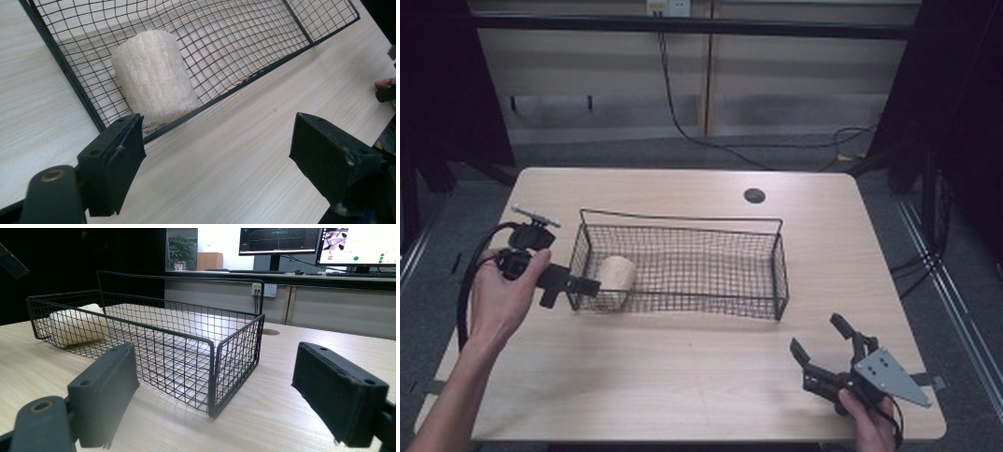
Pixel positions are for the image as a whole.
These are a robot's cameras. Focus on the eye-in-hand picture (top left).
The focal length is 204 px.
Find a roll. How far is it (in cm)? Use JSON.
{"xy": [154, 81], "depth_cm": 17.3}
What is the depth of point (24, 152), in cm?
17.6
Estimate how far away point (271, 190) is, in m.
0.25
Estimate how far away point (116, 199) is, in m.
0.07
